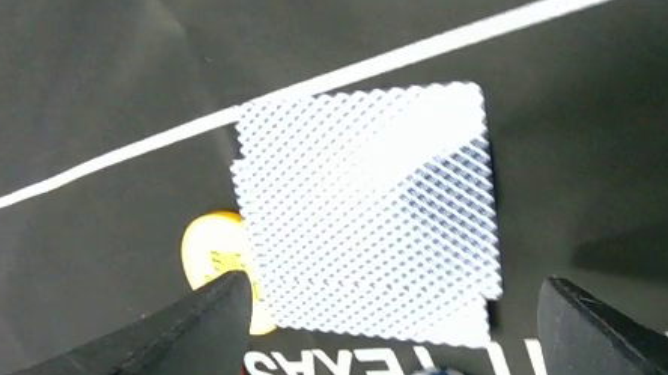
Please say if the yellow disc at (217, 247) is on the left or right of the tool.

left

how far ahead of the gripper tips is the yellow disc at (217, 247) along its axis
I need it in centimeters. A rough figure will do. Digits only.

5

